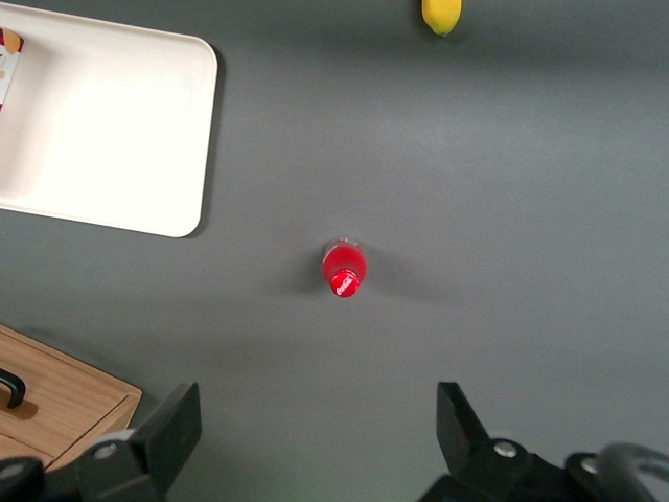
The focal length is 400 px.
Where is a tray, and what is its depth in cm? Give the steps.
Location: (157, 157)
Edge pixels: (81, 222), (114, 23)
Size in the image = √((114 − 81)² + (222 − 23)²) = 202 px
Physical size ≈ 27.1 cm
Depth = focal length × physical size ÷ size in the image = 400 × 27.1 ÷ 202 = 53.7 cm
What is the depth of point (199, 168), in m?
0.550
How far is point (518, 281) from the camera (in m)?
0.582
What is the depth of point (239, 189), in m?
0.559
